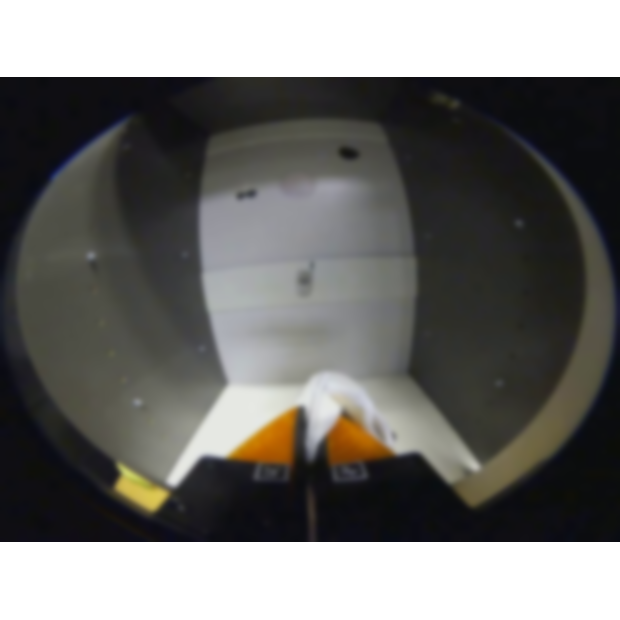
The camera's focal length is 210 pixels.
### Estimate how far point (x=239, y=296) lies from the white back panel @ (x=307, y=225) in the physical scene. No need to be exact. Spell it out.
sixteen centimetres

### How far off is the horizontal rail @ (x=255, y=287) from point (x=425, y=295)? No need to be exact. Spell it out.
twenty-six centimetres

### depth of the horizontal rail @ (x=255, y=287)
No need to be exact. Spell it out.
thirty-one centimetres

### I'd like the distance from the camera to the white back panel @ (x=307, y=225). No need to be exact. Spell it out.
twenty-nine centimetres

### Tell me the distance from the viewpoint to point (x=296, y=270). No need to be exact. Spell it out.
thirty-one centimetres

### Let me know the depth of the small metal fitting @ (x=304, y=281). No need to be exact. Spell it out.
thirty-one centimetres

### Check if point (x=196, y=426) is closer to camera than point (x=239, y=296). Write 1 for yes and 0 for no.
1

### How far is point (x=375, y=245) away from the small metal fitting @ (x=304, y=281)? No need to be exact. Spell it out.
thirteen centimetres

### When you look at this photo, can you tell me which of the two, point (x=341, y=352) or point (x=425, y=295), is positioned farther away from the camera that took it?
point (x=341, y=352)

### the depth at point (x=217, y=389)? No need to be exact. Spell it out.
thirty-one centimetres

